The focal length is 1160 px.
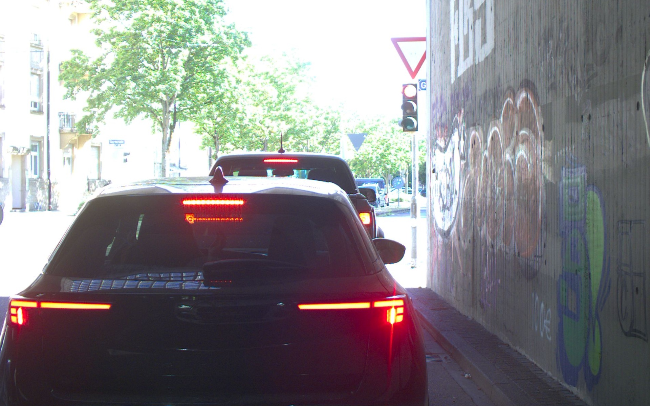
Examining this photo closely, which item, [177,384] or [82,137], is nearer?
[177,384]

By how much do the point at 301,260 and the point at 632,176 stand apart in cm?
278

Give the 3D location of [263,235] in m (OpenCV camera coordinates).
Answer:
(-0.24, 0.15, 4.72)

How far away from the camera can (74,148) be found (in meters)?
62.4

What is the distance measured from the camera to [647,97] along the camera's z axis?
6.30 metres

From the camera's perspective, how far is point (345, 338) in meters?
4.54

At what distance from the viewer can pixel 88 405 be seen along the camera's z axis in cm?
427

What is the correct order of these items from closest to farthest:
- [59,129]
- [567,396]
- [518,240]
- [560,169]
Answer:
1. [567,396]
2. [560,169]
3. [518,240]
4. [59,129]

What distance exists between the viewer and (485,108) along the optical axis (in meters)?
11.7

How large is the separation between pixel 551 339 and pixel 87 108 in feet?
189

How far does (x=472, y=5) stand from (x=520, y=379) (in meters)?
5.24

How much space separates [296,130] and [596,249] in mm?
71067

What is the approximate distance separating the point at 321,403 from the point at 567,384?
4.28m

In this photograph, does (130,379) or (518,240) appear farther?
(518,240)

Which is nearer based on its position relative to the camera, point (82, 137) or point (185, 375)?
point (185, 375)

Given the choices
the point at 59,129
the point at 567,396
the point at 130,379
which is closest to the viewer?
the point at 130,379

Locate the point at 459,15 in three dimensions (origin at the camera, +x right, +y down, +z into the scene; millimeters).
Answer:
(1607, -2151, 13673)

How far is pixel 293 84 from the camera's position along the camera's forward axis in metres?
77.7

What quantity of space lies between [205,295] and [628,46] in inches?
135

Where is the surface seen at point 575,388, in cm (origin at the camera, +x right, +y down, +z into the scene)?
(172, 129, 793)

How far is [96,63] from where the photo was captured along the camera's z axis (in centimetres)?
5596

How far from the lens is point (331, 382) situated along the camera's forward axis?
4.30 metres

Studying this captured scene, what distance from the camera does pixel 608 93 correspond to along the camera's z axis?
23.2 feet
